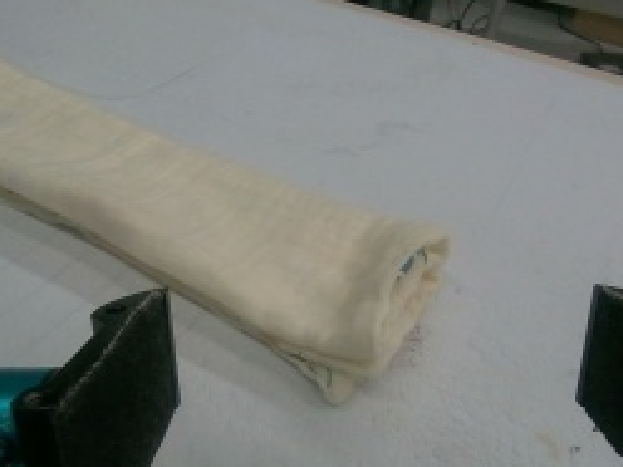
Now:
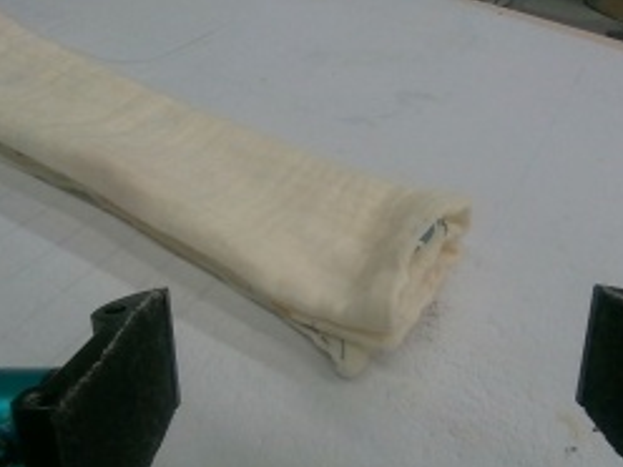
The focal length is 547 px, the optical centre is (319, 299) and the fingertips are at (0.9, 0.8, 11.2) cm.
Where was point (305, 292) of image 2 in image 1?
[292, 322]
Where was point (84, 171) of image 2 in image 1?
[74, 209]
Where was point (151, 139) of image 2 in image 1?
[140, 175]
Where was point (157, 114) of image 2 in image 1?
[144, 150]
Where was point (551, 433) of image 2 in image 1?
[531, 452]
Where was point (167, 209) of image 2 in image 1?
[156, 244]
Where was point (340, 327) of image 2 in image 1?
[326, 356]
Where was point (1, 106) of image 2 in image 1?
out of view
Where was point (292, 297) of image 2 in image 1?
[279, 327]
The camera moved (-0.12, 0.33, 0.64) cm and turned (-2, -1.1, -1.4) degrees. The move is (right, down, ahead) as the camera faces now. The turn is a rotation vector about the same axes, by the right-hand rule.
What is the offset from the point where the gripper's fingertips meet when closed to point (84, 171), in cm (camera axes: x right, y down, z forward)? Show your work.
Same point in image 1: (74, 209)
Lens distortion: small
Corrected for the turn = (74, 209) rotated by (2, 1.1, 1.4) degrees = (87, 184)
Parallax in y = 184 - 171 = 13 px
Pixels from centre = 184 - 299 = -115 px
Depth = (focal length · move down - pixels from centre · move ahead) / parallax = (547 · 0.33 - (-115) · 0.64) / 13 = (180.51 - (-73.6)) / 13 = 254.11 / 13 = 19.5 cm
Right of the camera = (x - centre x) · depth / focal length = (84 - 319) · 19.5 / 547 = -8.4 cm
Down from the camera = (y - centre y) · depth / focal length = (171 - 299) · 19.5 / 547 = -4.6 cm
From the fingertips = (right, down, depth) - fingertips = (-8.4, -4.6, 19.5) - (0.9, 0.8, 11.2) = (-9.3, -5.4, 8.3) cm
Is that point where the fingertips would close? no
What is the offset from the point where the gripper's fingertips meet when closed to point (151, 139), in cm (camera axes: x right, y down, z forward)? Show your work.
Same point in image 1: (140, 175)
Lens distortion: small
Corrected for the turn = (140, 175) rotated by (2, 1.1, 1.4) degrees = (153, 151)
Parallax in y = 151 - 139 = 12 px
Pixels from centre = 151 - 299 = -148 px
Depth = (focal length · move down - pixels from centre · move ahead) / parallax = (547 · 0.33 - (-148) · 0.64) / 12 = (180.51 - (-94.72)) / 12 = 275.23 / 12 = 22.9 cm
Right of the camera = (x - centre x) · depth / focal length = (151 - 319) · 22.9 / 547 = -7.0 cm
Down from the camera = (y - centre y) · depth / focal length = (139 - 299) · 22.9 / 547 = -6.7 cm
From the fingertips = (right, down, depth) - fingertips = (-7.0, -6.7, 22.9) - (0.9, 0.8, 11.2) = (-7.9, -7.5, 11.7) cm
Is that point where the fingertips would close? no
